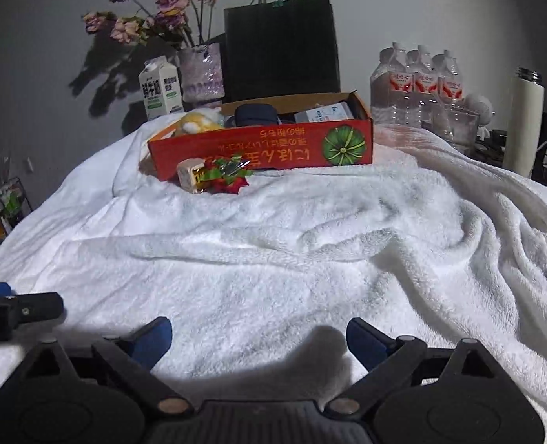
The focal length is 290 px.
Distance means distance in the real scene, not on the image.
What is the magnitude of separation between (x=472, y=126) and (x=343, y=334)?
405mm

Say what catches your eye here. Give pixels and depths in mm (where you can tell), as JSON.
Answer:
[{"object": "milk carton", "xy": [159, 93], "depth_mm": 630}, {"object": "black paper bag", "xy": [283, 48], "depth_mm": 567}, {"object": "white towel", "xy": [279, 251], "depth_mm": 236}, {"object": "red-green ornament", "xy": [228, 173], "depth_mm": 366}, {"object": "white flask", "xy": [526, 122]}, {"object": "yellow plush toy", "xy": [197, 121], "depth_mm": 424}]

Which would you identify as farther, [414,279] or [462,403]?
[414,279]

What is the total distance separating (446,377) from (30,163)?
182.7cm

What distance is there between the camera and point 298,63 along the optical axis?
0.57 meters

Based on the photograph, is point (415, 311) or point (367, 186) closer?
point (415, 311)

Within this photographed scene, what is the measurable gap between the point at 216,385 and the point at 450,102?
0.72 m

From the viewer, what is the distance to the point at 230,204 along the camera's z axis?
303 millimetres

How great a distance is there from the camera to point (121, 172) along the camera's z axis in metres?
0.46

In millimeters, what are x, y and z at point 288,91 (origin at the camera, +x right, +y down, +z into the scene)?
(36, -296, 611)

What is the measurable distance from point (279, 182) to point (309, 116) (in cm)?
12.5

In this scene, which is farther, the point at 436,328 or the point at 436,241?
the point at 436,241

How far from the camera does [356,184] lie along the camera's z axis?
0.35 meters

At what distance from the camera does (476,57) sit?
50.2cm

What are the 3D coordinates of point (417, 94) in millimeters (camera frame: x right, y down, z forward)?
(336, -306, 578)

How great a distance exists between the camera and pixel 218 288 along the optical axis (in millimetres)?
216

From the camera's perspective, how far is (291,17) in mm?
526

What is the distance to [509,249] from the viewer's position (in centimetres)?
20.2
